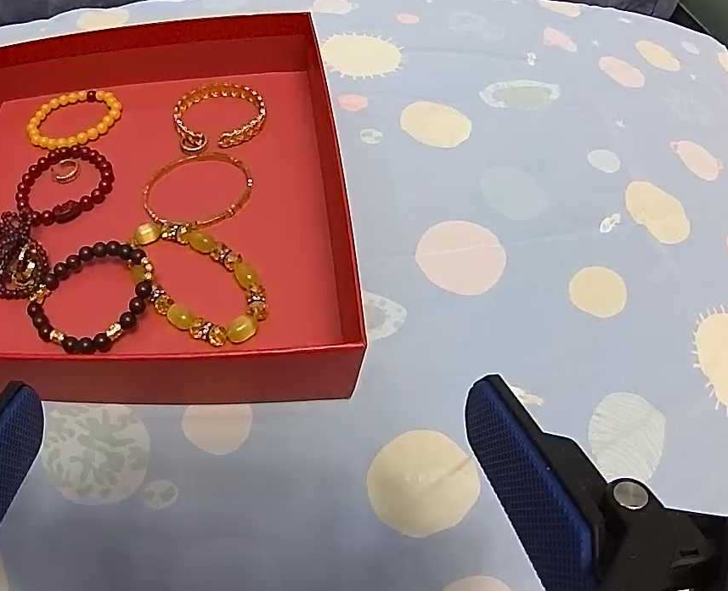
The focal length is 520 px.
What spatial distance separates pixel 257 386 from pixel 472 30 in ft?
1.168

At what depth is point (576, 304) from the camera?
10.18 inches

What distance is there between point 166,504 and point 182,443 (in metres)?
0.027

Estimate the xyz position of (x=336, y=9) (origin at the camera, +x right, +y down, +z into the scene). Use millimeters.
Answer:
(-15, -243, 404)

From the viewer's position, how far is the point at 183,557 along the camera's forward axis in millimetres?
177

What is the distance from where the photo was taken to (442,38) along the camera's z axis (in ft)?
1.277

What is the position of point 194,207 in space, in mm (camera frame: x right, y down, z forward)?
(-90, -47, 269)

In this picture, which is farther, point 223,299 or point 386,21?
point 386,21

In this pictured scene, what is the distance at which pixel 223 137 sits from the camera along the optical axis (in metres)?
0.289

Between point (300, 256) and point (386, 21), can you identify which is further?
point (386, 21)

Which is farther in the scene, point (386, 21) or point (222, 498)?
point (386, 21)

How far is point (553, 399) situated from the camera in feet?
0.752

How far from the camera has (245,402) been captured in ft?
0.700

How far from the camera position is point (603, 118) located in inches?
13.86

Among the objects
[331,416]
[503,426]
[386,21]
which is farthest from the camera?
[386,21]

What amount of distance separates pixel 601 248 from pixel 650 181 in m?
0.087

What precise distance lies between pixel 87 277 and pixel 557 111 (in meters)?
0.326

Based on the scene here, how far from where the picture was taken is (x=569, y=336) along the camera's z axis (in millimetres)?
248

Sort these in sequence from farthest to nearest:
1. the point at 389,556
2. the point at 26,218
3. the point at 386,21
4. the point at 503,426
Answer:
the point at 386,21 > the point at 26,218 > the point at 389,556 > the point at 503,426

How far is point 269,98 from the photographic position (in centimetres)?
32.3

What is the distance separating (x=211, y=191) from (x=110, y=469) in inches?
6.18

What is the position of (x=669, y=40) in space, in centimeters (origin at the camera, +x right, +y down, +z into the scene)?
(35.1, -25.7, 45.6)

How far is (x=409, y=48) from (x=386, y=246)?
198 mm
